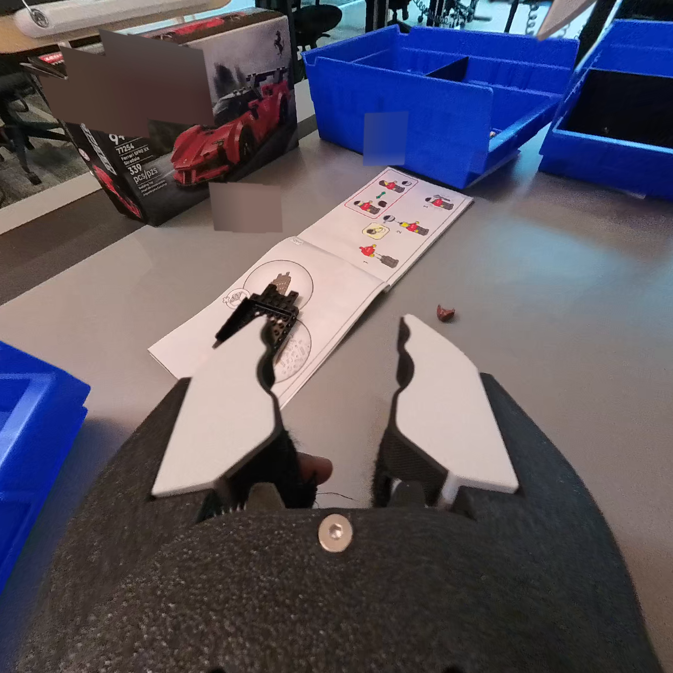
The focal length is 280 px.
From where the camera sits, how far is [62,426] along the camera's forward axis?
0.552ft

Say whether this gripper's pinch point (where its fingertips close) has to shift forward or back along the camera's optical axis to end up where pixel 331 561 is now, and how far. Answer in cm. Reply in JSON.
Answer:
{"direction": "back", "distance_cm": 9.8}

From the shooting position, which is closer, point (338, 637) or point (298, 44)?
point (338, 637)

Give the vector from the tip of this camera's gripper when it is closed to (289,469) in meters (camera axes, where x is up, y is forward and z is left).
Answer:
(-0.096, 0.042, 0.031)

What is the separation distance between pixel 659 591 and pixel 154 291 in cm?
41.9

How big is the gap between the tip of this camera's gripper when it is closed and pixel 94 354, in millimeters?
232

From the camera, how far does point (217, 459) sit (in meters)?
0.067

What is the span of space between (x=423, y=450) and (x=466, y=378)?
0.106ft

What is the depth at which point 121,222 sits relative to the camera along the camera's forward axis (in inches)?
13.81

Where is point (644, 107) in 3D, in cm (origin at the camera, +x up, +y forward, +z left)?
(30.3, 37.3, -40.8)

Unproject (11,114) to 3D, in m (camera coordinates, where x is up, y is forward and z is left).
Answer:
(1.360, 1.732, 1.996)

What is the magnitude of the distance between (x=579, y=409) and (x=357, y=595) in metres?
0.237

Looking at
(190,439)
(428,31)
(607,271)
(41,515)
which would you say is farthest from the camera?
(428,31)

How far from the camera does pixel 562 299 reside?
0.262m

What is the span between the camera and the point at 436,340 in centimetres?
10.7

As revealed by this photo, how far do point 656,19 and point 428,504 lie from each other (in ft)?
7.963

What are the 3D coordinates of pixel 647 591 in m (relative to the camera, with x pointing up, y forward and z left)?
(-0.135, 0.150, -0.165)

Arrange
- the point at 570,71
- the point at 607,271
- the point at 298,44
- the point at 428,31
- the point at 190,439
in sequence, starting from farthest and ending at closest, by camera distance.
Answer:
the point at 298,44, the point at 428,31, the point at 570,71, the point at 607,271, the point at 190,439

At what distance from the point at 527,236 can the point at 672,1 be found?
209.5cm

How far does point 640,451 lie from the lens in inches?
7.39

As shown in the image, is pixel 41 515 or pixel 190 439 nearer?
pixel 190 439

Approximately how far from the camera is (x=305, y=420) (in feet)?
0.677

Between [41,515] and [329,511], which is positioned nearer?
[329,511]

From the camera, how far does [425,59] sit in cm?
45.7

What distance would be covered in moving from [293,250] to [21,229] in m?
0.349

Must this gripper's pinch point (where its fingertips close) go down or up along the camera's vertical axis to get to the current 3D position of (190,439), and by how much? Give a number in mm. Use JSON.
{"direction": "down", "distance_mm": 35}

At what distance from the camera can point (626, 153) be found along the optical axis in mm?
316
